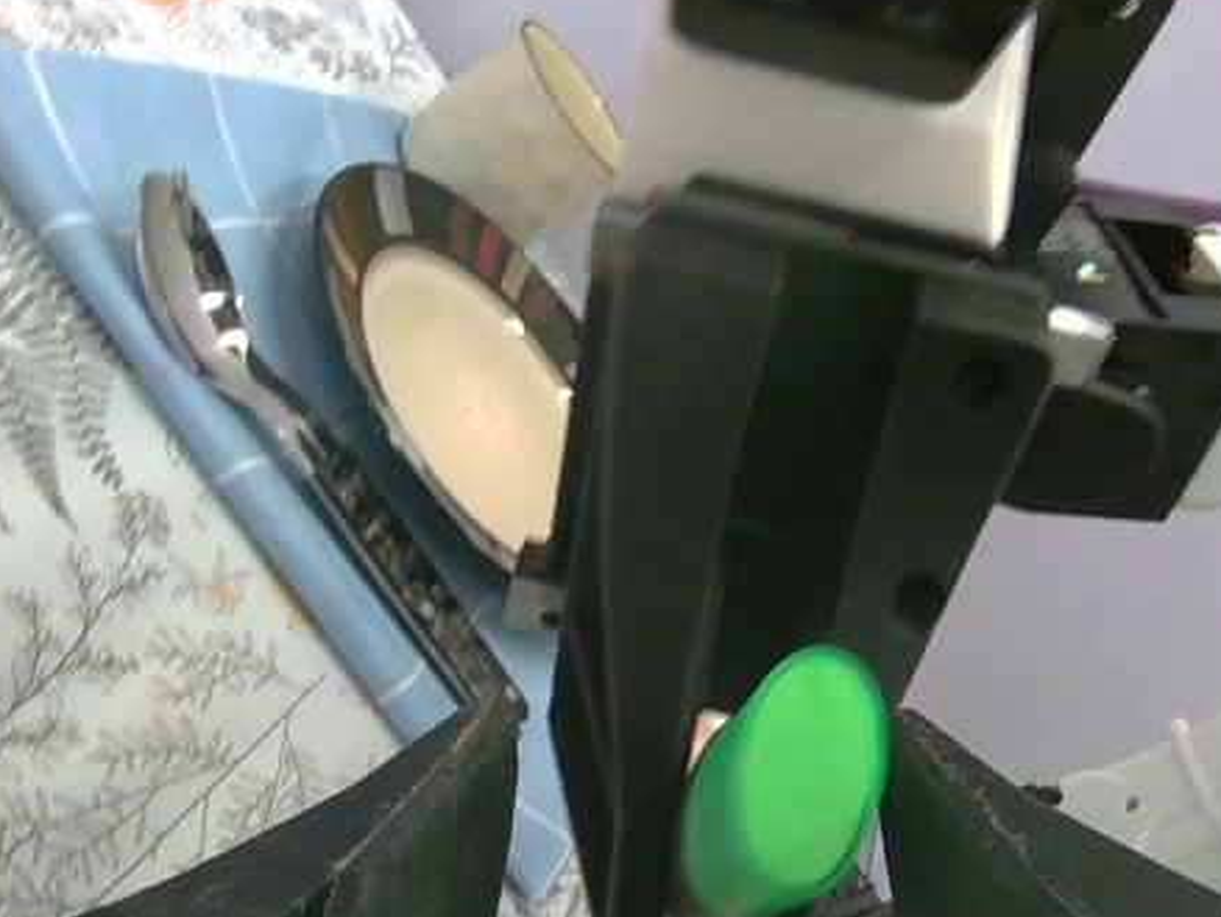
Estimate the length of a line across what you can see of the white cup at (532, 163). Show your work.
Actual size ~ 8.3 cm
Endpoints: (460, 76), (576, 215)
Apparent size = sqrt((576 - 460)**2 + (215 - 76)**2) = 181 px
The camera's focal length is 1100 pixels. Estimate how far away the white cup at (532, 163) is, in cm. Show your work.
Depth = focal length * actual size / apparent size = 1100 * 8.3 / 181 = 50.4 cm
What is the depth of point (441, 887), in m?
0.108
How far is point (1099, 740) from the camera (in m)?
0.760
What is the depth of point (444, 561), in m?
0.396
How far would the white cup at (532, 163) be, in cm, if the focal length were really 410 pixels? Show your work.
Depth = focal length * actual size / apparent size = 410 * 8.3 / 181 = 18.8 cm
